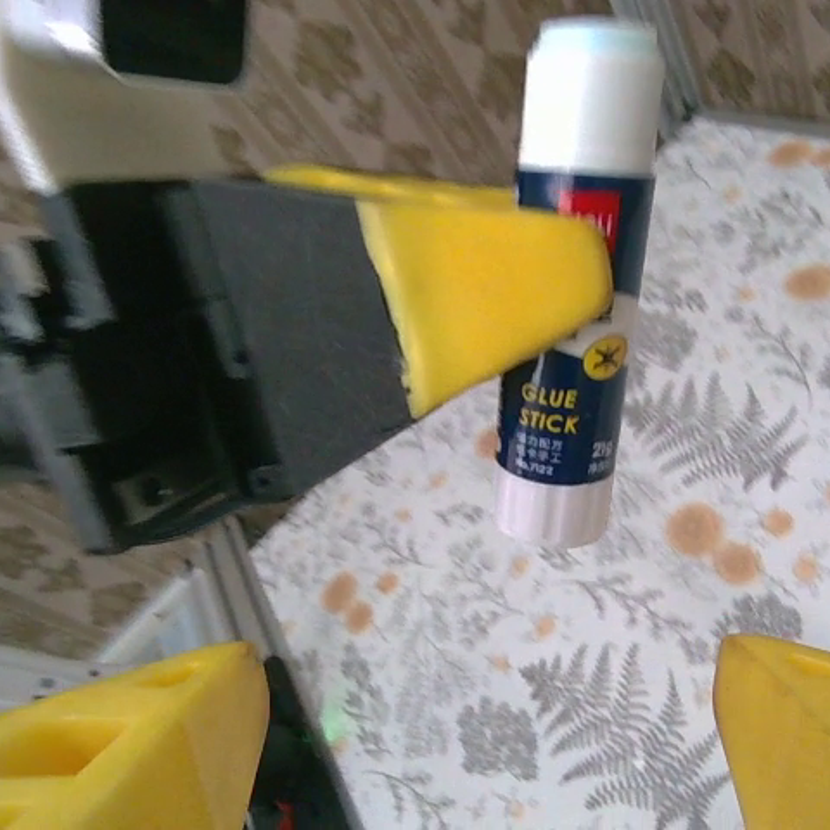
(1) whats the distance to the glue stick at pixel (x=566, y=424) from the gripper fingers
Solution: About 48mm
